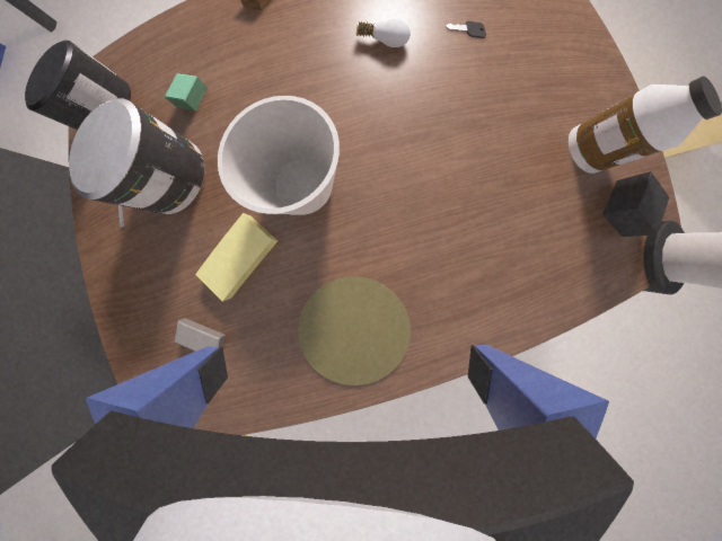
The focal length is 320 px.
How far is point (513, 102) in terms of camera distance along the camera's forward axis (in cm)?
26.7

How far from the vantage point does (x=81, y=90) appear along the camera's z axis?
185mm

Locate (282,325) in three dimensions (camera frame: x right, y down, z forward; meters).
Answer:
(-0.069, 0.048, 0.274)

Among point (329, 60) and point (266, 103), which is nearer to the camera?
point (266, 103)

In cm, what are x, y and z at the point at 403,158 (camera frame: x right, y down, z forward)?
(3.7, -9.8, 26.9)

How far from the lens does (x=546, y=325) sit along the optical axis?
0.277 metres

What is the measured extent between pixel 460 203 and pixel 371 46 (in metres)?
0.177

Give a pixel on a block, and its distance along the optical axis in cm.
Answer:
[236,257], 25.1 cm

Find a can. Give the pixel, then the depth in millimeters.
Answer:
(134, 160), 163 millimeters

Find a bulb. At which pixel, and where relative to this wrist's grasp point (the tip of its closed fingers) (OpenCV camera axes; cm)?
(386, 32), offset (2.9, -25.4, 11.7)

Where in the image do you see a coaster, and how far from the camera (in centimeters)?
[354,330], 27.1 centimeters

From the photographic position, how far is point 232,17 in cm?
25.8

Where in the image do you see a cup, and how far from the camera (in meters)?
(280, 157), 0.246 meters

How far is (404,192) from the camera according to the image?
0.270 meters

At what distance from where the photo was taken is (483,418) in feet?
3.110

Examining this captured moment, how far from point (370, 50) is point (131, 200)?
0.250 metres

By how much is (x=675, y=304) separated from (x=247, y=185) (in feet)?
5.437

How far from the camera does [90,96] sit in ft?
0.653

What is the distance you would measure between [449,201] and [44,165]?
730 mm

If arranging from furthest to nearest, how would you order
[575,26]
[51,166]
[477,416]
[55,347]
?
[477,416] → [51,166] → [55,347] → [575,26]

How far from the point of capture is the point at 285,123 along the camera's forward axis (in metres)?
0.201

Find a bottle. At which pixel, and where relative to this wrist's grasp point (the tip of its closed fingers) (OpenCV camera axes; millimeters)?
(643,124), offset (225, -150, 42)
